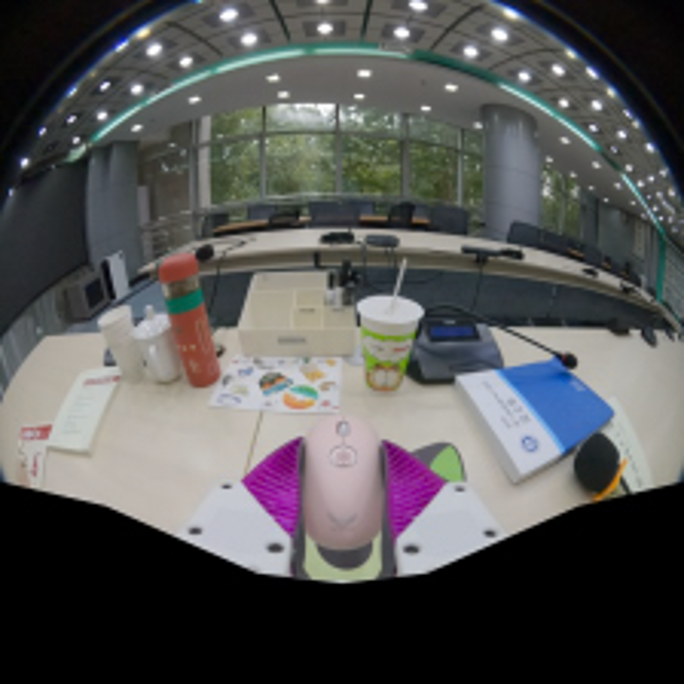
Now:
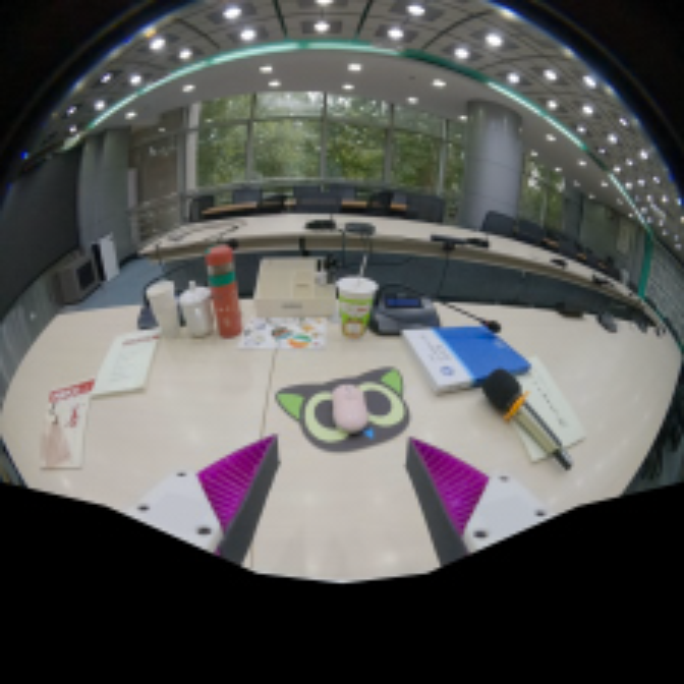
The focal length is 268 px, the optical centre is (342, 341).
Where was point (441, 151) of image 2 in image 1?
[458, 162]
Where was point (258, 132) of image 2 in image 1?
[272, 150]
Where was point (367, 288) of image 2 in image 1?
[407, 316]
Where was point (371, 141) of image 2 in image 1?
[386, 157]
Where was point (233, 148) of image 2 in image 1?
[248, 166]
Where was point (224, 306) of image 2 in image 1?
[188, 343]
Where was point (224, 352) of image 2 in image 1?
[190, 410]
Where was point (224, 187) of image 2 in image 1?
[238, 205]
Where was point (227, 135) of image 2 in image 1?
[241, 153]
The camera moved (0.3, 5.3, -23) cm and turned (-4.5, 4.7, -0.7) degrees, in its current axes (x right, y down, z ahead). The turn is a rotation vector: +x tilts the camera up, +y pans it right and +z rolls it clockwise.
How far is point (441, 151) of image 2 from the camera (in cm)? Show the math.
In image 1: (458, 162)
Lens distortion: too large to triangulate
Depth by eye ~ 428.6 cm
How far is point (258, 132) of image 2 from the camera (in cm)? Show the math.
In image 1: (272, 150)
Lens distortion: too large to triangulate
Depth by eye ~ 367.9 cm
